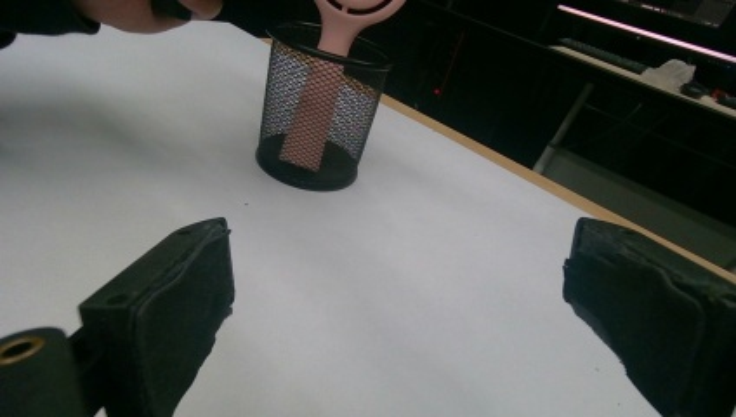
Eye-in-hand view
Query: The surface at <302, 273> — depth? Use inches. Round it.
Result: It's 8 in away.
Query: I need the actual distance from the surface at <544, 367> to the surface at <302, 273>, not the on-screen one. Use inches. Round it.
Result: About 6 in apart.
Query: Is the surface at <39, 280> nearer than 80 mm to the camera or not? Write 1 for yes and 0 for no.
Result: 0
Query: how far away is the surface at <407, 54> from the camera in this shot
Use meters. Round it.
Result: Looks like 1.64 m.
